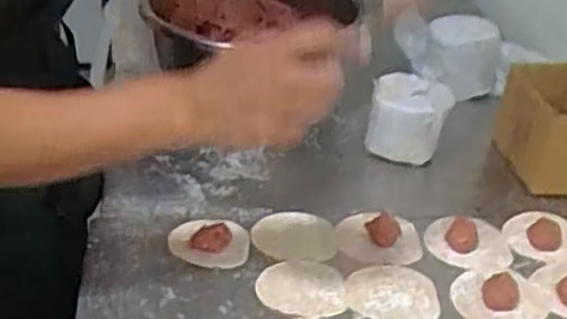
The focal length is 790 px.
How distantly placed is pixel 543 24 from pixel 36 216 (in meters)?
0.728

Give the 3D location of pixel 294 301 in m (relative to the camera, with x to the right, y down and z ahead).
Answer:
(0.010, 0.127, 0.700)

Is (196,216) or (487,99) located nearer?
(196,216)

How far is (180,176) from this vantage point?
0.852 m

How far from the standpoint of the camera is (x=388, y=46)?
3.645 feet

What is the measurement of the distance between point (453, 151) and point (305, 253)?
27.6 cm

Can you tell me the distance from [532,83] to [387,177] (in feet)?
0.612

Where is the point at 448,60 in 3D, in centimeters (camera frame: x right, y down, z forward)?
(20.1, -12.0, 100.7)

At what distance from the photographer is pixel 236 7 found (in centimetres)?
91.3

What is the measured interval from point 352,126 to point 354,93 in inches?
1.70

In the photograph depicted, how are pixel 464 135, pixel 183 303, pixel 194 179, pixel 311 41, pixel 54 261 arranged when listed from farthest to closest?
pixel 464 135 > pixel 194 179 > pixel 54 261 > pixel 183 303 > pixel 311 41

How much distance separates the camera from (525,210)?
847mm

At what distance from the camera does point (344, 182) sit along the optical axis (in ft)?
3.177

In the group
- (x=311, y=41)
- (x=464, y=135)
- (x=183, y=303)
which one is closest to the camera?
(x=311, y=41)

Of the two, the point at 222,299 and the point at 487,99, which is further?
the point at 487,99

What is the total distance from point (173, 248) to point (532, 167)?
404mm

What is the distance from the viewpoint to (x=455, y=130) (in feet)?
3.261

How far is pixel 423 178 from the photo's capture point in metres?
0.931

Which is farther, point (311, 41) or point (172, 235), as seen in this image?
point (172, 235)

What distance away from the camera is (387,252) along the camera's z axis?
0.776 m

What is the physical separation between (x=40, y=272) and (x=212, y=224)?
18.1cm

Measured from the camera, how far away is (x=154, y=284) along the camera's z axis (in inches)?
28.08

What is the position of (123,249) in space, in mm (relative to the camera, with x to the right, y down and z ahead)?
(-156, 88, 750)
